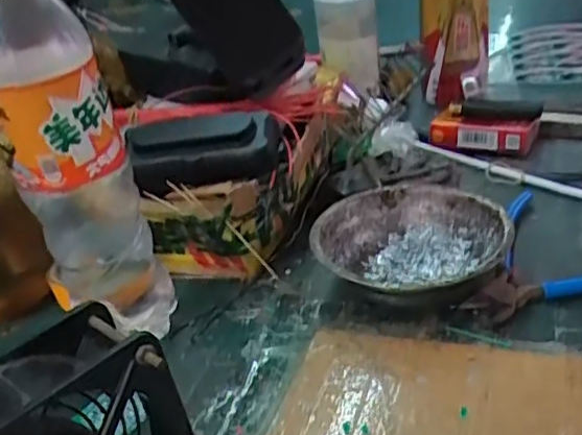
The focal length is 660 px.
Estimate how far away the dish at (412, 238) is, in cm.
44.0
